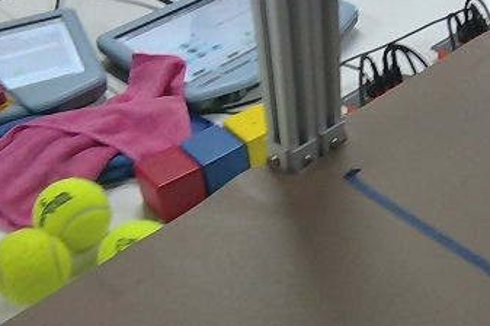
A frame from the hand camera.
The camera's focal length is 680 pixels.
Q1. How much is the width of the tennis ball @ (70,210) (mm)? Leave out the unit.
A1. 66

